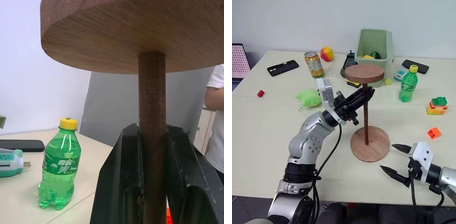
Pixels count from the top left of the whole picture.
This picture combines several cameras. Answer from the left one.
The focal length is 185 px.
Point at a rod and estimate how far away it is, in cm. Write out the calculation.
Position in the image: (151, 93)
Edge pixels: (141, 137), (165, 137)
Size in the image = 165 - 141 = 24 px
Physical size ≈ 1.0 cm
Distance = focal length · physical size / size in the image = 185 · 1.0 / 24 = 7.7 cm
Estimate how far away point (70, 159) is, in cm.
30.7
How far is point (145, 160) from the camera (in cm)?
7.9
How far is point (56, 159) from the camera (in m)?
0.299
